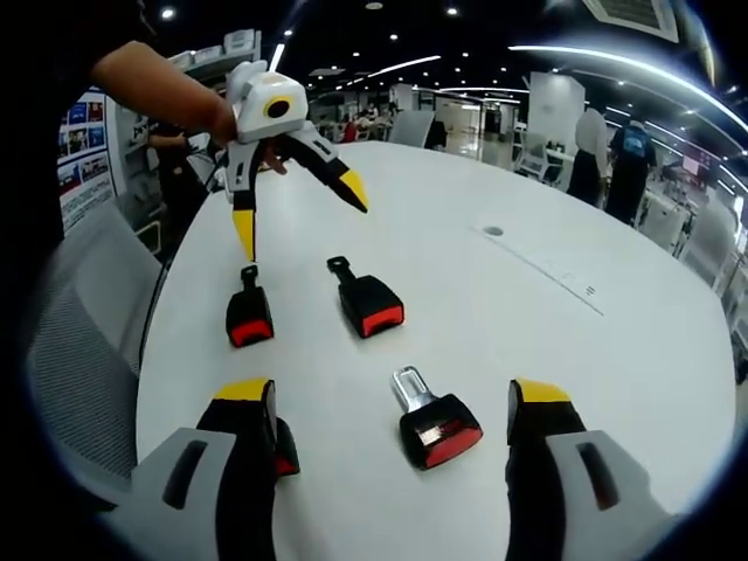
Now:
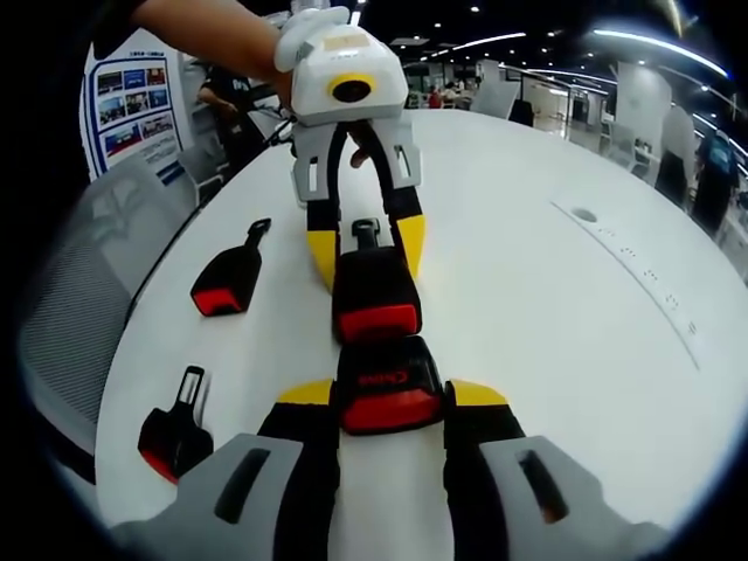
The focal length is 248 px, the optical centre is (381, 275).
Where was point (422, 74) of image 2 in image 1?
[337, 103]
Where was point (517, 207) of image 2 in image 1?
[440, 234]
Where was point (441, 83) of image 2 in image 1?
[355, 111]
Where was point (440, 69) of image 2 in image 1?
[354, 97]
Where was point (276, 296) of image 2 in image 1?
[292, 321]
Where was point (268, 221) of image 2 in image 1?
[255, 268]
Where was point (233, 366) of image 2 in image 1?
[281, 373]
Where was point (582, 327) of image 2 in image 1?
[497, 303]
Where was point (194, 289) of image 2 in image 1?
[229, 324]
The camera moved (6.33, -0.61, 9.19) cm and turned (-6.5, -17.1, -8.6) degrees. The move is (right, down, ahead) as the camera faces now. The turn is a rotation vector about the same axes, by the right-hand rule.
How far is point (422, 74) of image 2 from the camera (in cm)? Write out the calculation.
Same point in image 1: (337, 103)
Lens distortion: too large to triangulate
Depth: about 450.0 cm
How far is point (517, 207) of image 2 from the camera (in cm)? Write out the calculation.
Same point in image 1: (440, 234)
Lens distortion: too large to triangulate
Depth: about 26.6 cm
